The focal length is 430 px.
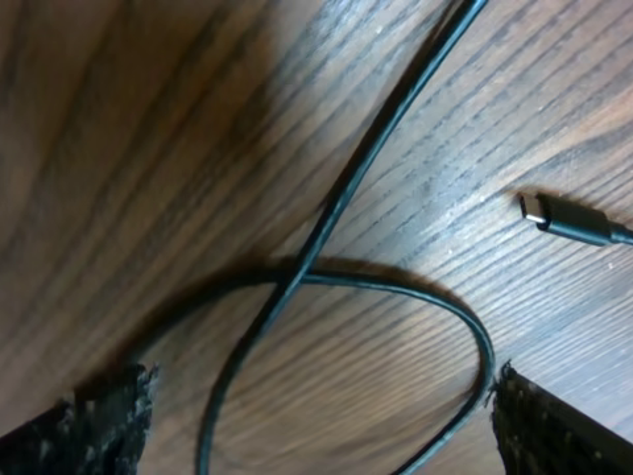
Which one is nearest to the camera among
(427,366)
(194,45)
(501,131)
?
(194,45)

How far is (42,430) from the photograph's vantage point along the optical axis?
0.211 feet

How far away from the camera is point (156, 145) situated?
0.104 metres

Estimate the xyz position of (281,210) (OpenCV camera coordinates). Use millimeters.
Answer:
(-10, -7, 118)

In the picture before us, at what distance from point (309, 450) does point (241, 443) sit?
3.0 centimetres

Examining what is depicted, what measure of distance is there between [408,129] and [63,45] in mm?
80

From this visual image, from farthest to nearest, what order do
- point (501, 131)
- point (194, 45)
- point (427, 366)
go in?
point (427, 366) → point (501, 131) → point (194, 45)

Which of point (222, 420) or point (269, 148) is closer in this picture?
point (269, 148)

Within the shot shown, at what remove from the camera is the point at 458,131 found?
0.113 meters

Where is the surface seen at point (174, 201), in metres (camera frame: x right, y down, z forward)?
(-0.037, -0.009, 0.113)

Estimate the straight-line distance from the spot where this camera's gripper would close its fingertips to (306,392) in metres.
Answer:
0.072

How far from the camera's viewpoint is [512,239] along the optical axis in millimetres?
136

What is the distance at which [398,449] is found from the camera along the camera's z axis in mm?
195

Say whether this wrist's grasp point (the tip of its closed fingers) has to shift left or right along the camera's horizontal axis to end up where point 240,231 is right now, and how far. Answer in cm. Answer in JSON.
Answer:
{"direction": "left", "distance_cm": 2.3}

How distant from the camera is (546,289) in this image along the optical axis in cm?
15.1

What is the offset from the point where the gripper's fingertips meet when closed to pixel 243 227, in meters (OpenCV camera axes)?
(-0.022, -0.037, 0.025)

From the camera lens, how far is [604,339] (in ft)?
0.567

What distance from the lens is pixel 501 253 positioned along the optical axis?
13.9 cm

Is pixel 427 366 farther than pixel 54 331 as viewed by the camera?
Yes

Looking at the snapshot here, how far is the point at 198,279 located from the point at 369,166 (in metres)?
0.059

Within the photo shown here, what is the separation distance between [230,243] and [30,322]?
0.212 ft

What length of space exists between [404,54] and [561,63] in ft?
0.139

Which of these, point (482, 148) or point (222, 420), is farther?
point (222, 420)

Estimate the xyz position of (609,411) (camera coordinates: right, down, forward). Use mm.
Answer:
(145, 86, 206)

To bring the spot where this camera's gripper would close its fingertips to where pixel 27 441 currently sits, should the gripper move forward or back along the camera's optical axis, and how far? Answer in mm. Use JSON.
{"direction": "back", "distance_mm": 34}

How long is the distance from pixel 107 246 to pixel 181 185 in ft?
0.091

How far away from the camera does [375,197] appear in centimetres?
12.1
